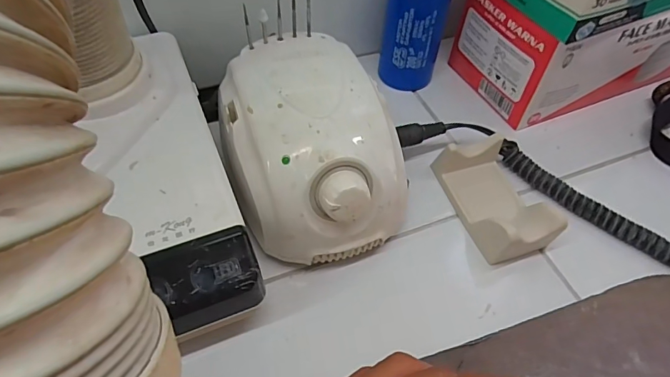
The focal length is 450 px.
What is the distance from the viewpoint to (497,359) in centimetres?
25.3

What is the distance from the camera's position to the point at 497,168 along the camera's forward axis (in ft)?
1.109

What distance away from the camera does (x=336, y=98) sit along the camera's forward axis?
0.883ft

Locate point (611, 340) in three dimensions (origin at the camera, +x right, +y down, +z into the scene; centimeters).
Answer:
(16.2, 8.9, 26.2)

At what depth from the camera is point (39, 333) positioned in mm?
76

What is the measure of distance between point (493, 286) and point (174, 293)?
0.192 m

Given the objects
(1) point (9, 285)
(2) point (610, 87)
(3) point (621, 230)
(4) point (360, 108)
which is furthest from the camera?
(2) point (610, 87)

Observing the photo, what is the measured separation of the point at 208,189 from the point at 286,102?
0.069 metres

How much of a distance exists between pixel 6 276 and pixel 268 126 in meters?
0.194

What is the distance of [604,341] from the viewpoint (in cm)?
26.2

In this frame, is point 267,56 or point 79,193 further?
point 267,56

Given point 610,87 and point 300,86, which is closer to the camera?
point 300,86

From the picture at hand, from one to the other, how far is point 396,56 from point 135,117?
215mm

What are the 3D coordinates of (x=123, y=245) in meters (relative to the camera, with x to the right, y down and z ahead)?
(-0.044, 0.012, 0.093)

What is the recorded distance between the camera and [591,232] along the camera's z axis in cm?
31.3

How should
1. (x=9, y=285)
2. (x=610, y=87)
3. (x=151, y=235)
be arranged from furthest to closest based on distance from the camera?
(x=610, y=87), (x=151, y=235), (x=9, y=285)

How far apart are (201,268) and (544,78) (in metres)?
0.277

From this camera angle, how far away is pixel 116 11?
0.239 m

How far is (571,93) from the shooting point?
362mm

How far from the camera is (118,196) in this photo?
0.229m

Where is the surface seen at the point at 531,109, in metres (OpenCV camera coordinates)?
(0.156, -0.063, 0.356)

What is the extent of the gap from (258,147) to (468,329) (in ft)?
0.536

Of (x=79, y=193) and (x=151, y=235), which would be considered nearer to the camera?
(x=79, y=193)
